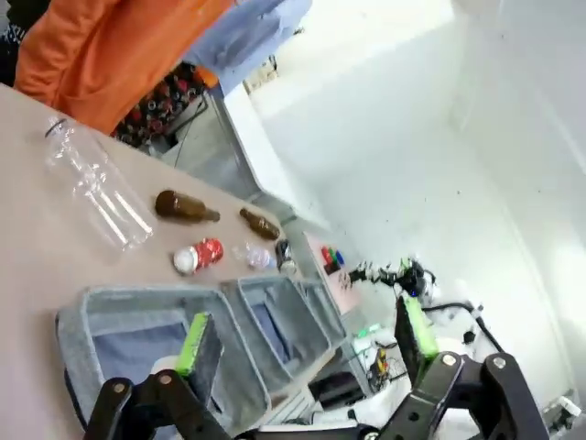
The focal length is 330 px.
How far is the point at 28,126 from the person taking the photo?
0.361m

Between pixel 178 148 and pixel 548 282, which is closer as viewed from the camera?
pixel 178 148

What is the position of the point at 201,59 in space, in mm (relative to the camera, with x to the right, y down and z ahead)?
(-373, -673, 1196)

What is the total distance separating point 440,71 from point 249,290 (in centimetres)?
256.5

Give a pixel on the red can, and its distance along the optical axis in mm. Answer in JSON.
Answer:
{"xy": [199, 258], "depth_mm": 592}

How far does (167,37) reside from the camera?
0.580 m

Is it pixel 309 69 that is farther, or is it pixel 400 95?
pixel 400 95

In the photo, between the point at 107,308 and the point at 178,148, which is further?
the point at 178,148

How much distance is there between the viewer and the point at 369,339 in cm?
202.6

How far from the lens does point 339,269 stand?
2586 millimetres

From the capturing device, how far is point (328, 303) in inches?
45.26

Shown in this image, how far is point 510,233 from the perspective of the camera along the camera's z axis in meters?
3.055

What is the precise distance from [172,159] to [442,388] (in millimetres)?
2500

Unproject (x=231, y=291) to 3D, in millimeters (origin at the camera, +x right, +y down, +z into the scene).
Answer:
(-114, 122, 588)

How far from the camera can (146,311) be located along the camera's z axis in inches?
17.56

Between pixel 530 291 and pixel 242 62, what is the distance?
3.523 m

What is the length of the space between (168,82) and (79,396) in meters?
1.276

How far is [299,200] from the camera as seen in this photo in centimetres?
241.9
